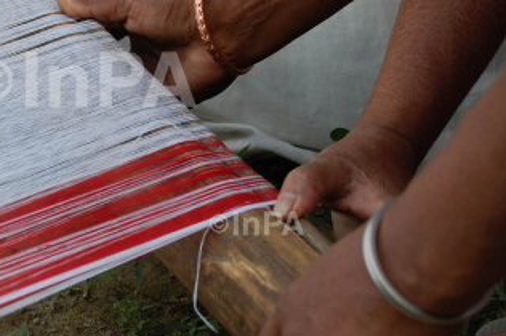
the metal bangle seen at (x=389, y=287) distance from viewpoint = 62 cm
